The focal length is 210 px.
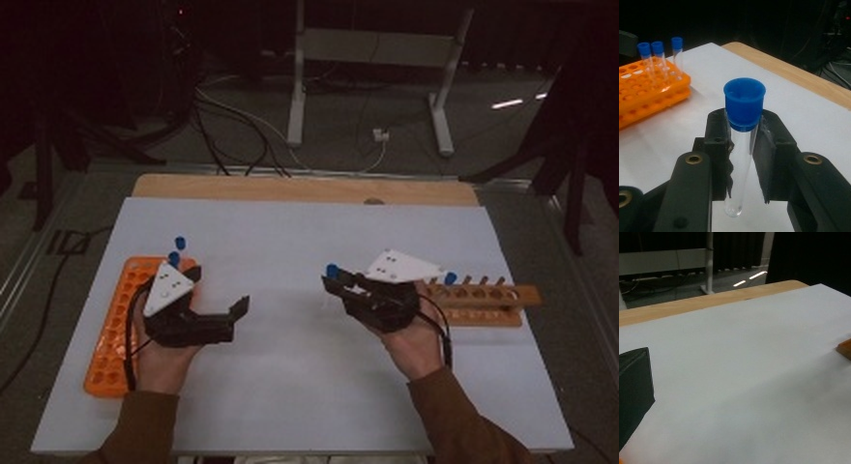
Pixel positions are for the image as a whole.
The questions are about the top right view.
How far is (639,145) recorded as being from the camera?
308mm

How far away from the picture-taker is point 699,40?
1.383 m

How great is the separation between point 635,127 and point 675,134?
0.227 ft

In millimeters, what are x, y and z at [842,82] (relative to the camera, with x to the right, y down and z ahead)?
(809, -252, 1639)

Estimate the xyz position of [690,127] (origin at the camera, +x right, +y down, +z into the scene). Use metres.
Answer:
(-0.073, 0.018, 0.342)

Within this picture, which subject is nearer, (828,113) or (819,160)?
(819,160)

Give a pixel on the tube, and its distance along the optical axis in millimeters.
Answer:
(741, 145), 81 millimeters

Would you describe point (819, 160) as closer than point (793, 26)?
Yes

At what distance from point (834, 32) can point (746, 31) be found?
2.253 feet

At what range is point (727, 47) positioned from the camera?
0.629 m

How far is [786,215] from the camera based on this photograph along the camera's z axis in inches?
9.54

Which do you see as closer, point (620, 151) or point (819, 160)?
point (819, 160)

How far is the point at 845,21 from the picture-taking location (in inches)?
71.91

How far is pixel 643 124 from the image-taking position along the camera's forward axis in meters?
0.342

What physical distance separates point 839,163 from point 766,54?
0.380 meters

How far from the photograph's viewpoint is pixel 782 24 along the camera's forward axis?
1436 mm

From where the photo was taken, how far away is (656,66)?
39.4cm

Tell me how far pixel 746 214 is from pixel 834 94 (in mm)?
335
